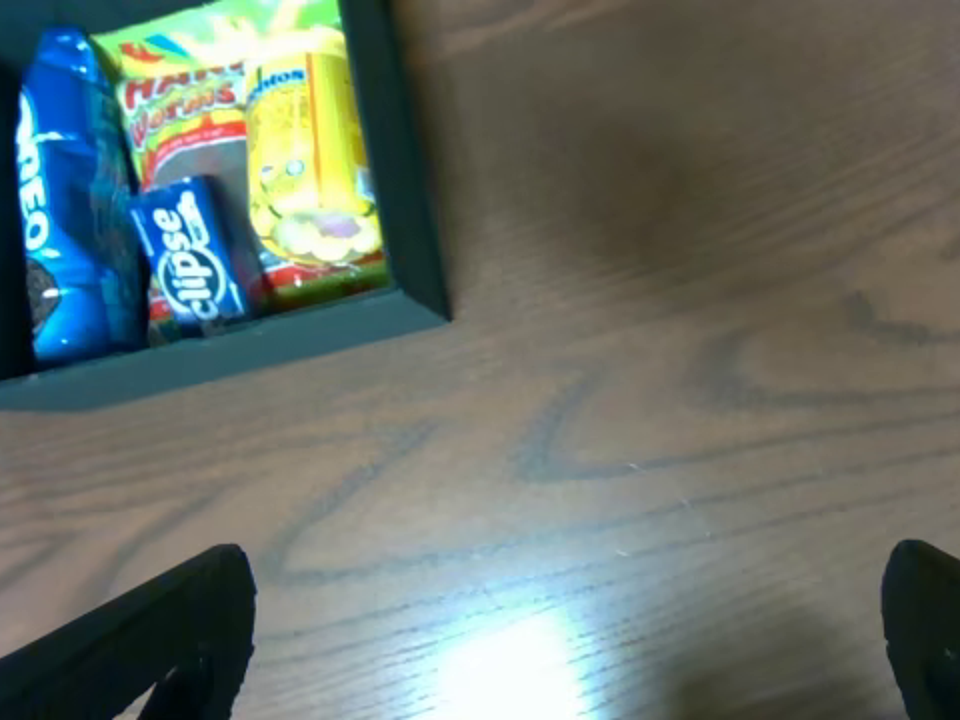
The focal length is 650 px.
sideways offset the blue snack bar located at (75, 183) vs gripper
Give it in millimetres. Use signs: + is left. 235
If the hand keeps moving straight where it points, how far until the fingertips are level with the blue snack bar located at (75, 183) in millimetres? 242
